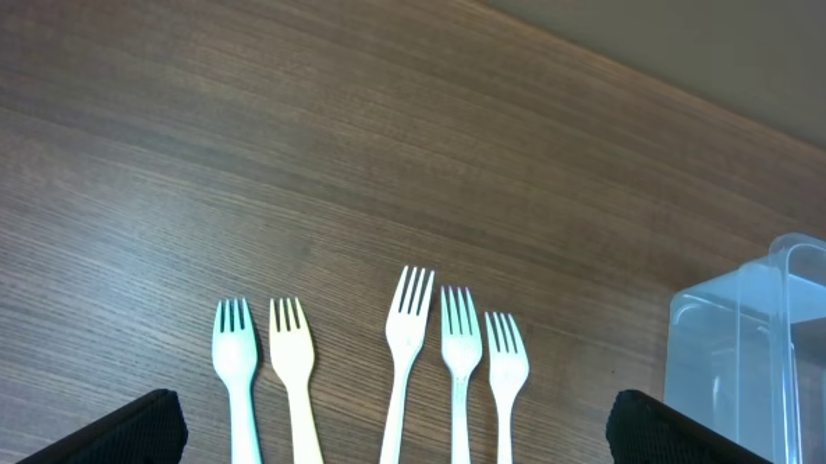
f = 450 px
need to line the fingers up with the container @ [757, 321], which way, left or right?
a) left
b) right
b)
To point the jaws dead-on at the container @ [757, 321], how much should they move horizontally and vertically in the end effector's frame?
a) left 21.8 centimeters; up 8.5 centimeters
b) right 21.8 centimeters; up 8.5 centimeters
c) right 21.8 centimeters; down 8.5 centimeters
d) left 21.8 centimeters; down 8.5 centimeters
c)
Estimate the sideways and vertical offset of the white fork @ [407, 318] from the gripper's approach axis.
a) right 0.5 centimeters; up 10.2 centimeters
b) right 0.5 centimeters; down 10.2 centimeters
b)
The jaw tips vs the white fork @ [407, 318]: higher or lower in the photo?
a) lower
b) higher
a)
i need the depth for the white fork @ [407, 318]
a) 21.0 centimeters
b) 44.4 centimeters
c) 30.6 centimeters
c)
